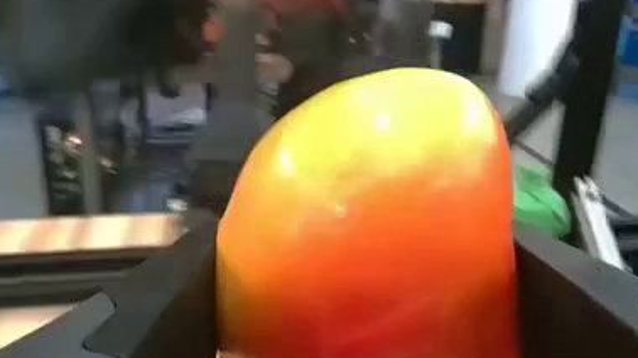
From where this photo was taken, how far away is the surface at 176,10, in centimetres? About 18.5cm
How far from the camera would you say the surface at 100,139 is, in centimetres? About 188.8cm
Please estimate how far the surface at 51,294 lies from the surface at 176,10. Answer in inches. About 17.5in
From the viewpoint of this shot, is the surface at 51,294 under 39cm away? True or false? False
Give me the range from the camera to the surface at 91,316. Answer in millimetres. About 68mm
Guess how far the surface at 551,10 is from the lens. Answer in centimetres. About 385.8cm
